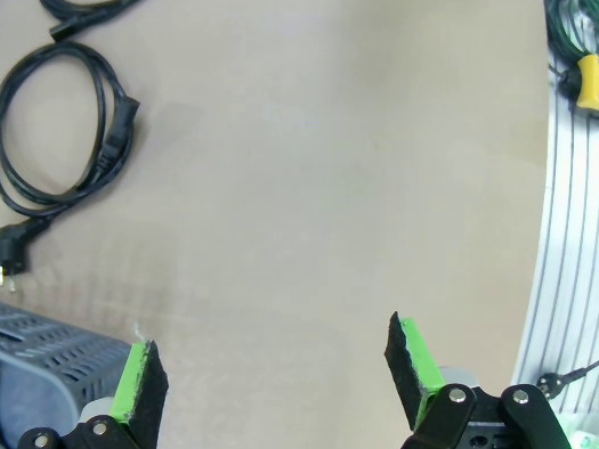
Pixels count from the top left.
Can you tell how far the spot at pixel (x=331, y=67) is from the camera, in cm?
That's 32.1 cm.

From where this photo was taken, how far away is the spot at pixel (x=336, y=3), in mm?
Its depth is about 326 mm.

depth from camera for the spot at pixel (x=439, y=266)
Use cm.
Roughly 31.3 cm.

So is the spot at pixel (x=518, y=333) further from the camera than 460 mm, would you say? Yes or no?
No.

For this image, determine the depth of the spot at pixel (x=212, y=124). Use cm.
Roughly 31.6 cm.

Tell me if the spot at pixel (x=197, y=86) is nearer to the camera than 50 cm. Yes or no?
Yes.

